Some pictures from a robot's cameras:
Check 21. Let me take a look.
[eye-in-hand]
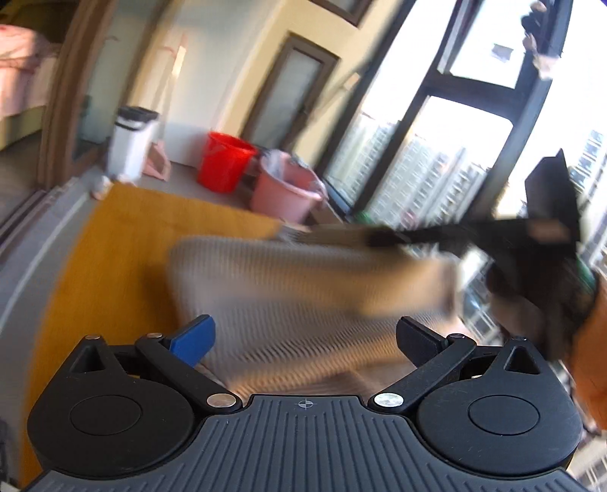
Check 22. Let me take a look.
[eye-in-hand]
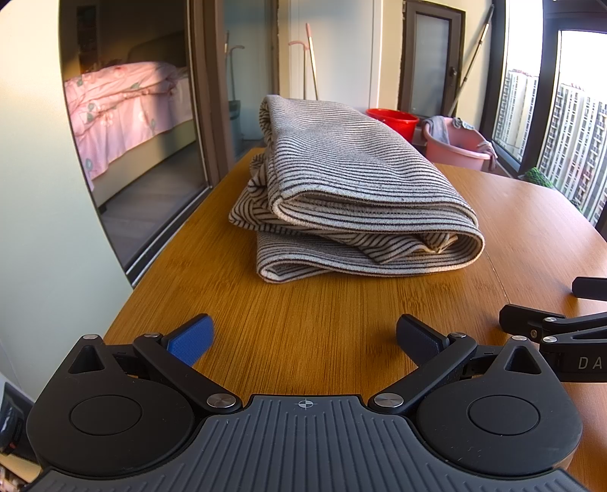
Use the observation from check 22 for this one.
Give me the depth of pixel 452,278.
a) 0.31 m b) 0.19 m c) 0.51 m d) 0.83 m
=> b)
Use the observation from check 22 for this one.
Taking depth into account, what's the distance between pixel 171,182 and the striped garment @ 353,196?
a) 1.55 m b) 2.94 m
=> a)
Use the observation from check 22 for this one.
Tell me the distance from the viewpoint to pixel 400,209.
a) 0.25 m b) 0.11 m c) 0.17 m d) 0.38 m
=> c)
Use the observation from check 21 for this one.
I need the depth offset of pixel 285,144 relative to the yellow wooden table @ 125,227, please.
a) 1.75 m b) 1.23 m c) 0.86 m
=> a)
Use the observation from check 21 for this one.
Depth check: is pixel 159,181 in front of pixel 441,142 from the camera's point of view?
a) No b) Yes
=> a)
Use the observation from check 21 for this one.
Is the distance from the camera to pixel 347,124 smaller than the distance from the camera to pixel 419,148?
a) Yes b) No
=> b)
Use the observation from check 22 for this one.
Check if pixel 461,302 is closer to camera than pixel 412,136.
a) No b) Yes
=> b)
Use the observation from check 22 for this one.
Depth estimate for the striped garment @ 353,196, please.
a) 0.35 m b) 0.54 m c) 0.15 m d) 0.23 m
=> c)
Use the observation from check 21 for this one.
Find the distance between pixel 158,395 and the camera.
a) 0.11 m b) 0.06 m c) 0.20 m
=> b)
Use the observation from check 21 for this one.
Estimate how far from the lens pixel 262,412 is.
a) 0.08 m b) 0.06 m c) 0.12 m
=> b)
